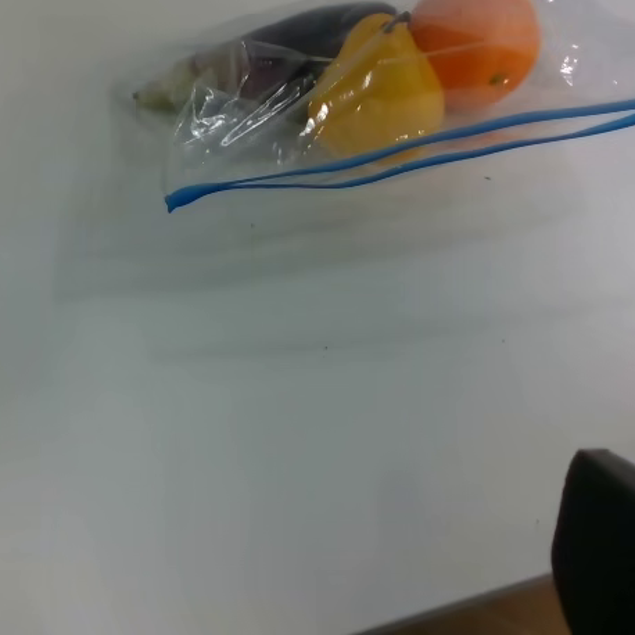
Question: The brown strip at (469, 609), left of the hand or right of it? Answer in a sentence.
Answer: The side of the gripper that the brown strip at (469, 609) is on is the right.

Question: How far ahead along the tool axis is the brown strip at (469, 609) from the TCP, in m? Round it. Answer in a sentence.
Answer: Ignoring sideways offset, the brown strip at (469, 609) is ahead of the fingertips along the gripper's axis by 0.16 meters.

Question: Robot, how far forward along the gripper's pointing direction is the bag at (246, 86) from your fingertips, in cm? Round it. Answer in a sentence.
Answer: Ignoring sideways offset, the bag at (246, 86) is ahead of the fingertips along the gripper's axis by 42 centimeters.

